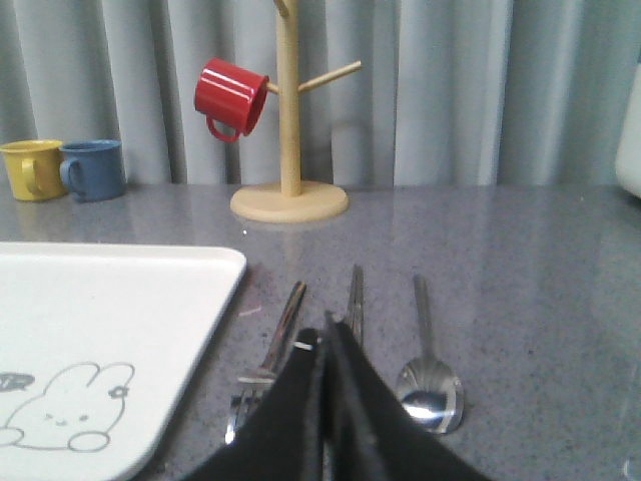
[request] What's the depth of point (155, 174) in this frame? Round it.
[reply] 73 cm.
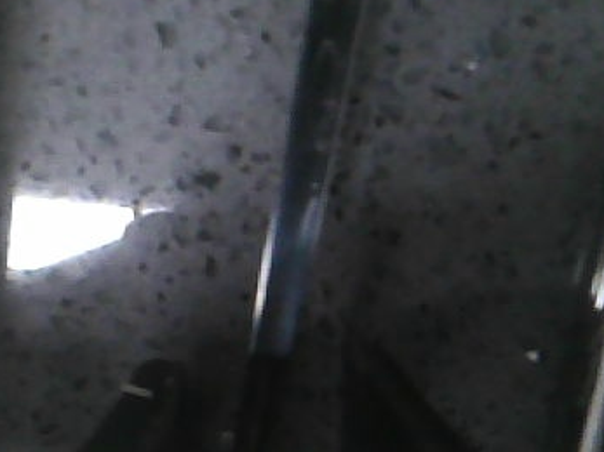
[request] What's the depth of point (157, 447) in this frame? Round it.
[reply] 9 cm.
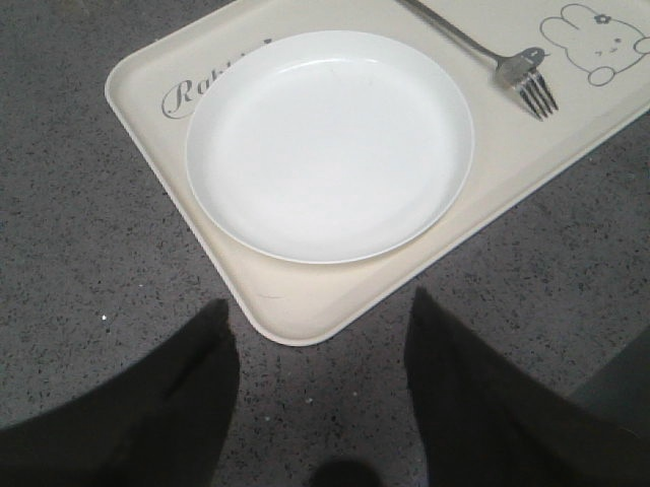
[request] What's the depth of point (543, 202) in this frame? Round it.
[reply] 31 cm.
